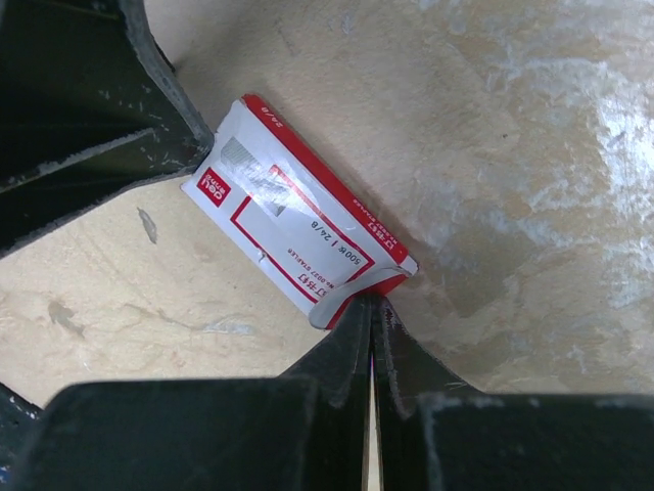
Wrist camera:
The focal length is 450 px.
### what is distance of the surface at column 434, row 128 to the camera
About 12.6 cm.

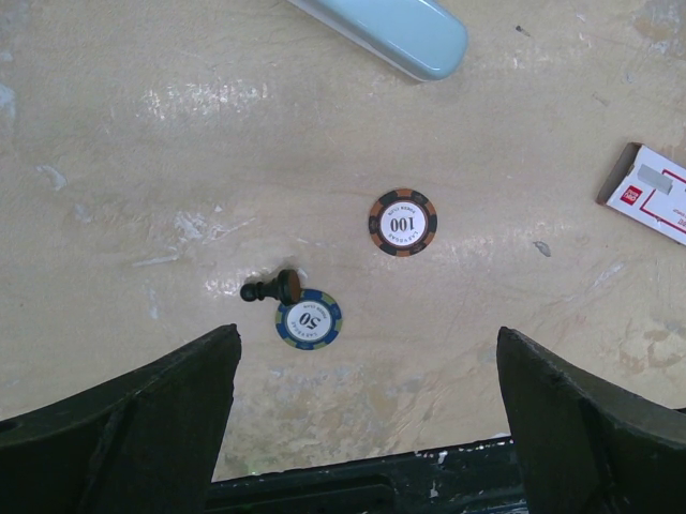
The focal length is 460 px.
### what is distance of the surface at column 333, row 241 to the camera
About 27.0 cm.

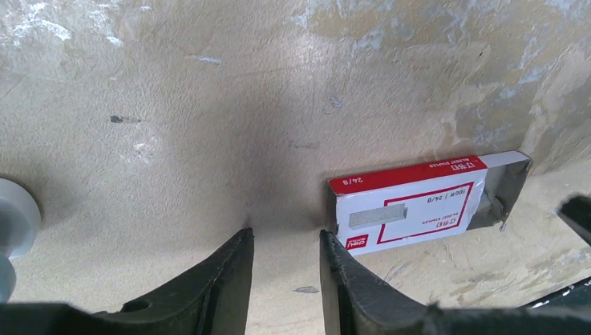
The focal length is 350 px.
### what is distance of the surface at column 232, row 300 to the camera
About 10.6 cm.

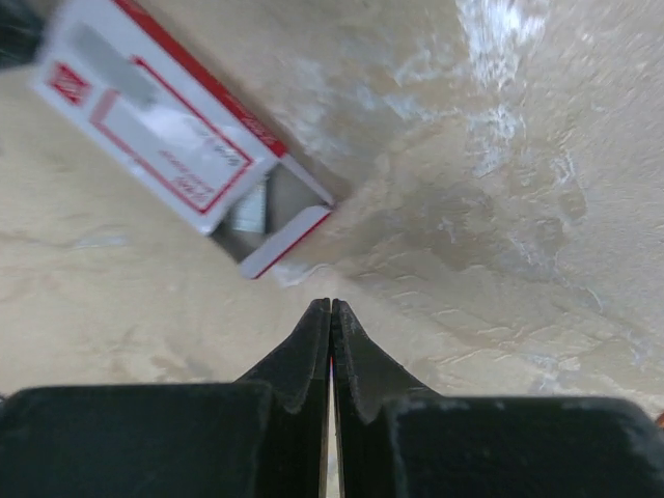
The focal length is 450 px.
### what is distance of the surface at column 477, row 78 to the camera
About 12.6 cm.

